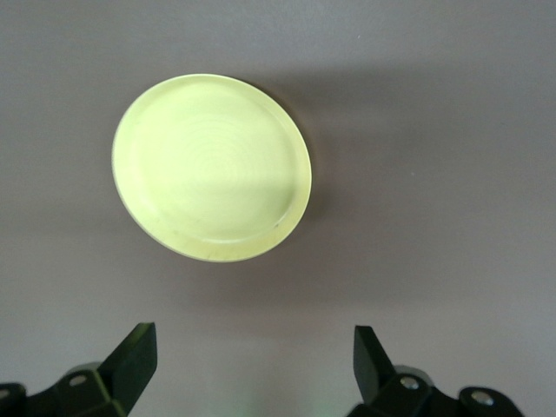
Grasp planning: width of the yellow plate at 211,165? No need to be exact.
19 cm
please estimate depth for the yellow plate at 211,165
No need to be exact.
32 cm
